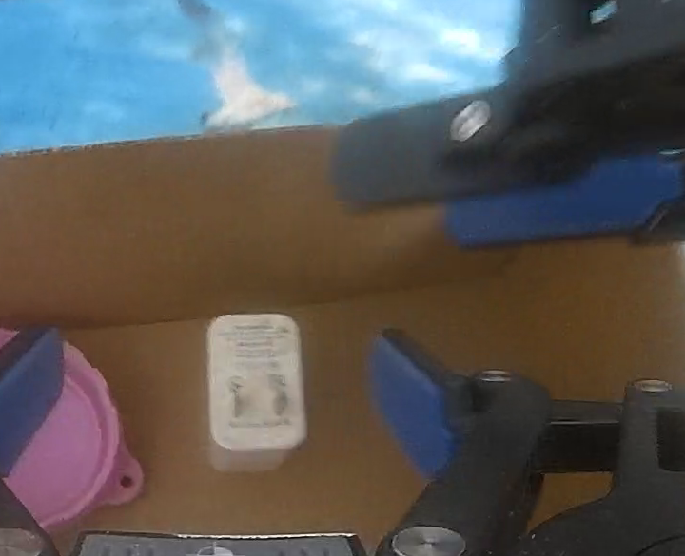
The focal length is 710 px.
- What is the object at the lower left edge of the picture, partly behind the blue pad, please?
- A round pink lid or shallow dish.
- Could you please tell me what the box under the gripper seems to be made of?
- It seems to be made of brown cardboard.
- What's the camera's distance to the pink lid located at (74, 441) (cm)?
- About 21.7 cm.
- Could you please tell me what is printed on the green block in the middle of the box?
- The block is white rather than green, and it has small dark print on it that is too blurry to read.
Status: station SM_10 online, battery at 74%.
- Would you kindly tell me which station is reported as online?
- The station reported as online is SM_10.
